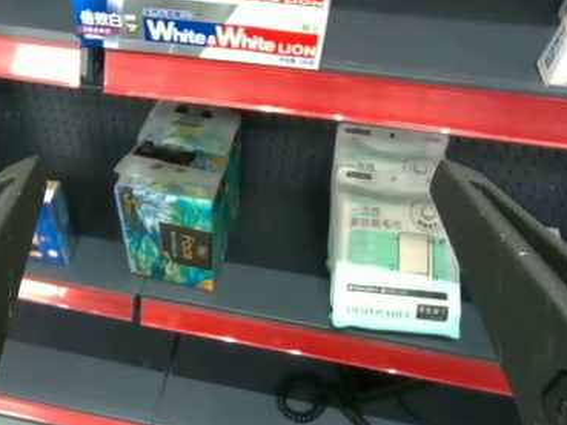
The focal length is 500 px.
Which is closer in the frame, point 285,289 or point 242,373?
point 285,289

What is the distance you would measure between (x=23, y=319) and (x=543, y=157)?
102.2 cm

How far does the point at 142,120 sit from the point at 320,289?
1.329 ft

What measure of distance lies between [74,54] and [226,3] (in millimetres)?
151

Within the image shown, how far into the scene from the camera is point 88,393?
0.93 m

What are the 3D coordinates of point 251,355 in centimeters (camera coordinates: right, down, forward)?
(-6.9, 29.5, 105.5)

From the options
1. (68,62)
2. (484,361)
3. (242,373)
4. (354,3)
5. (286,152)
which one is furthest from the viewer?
(242,373)

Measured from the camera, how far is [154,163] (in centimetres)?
62.8

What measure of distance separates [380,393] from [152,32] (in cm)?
85.1

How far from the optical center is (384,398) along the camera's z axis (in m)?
1.05

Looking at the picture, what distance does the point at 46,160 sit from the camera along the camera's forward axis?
2.921 ft

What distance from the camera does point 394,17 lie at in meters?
0.53

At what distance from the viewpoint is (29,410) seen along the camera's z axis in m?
0.90

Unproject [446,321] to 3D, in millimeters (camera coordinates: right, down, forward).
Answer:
(216, 147, 728)

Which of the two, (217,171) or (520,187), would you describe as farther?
(520,187)

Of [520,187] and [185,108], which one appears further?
[520,187]

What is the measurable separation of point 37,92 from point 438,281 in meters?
0.71

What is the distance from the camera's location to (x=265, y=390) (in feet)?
3.30

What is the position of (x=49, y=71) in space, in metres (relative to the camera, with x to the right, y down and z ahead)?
(-0.221, -0.134, 0.447)

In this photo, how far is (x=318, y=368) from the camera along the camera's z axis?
1055 millimetres

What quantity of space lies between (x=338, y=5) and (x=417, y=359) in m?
0.47

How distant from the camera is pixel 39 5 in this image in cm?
47.9

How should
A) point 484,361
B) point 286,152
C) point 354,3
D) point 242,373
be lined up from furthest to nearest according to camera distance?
1. point 242,373
2. point 286,152
3. point 484,361
4. point 354,3
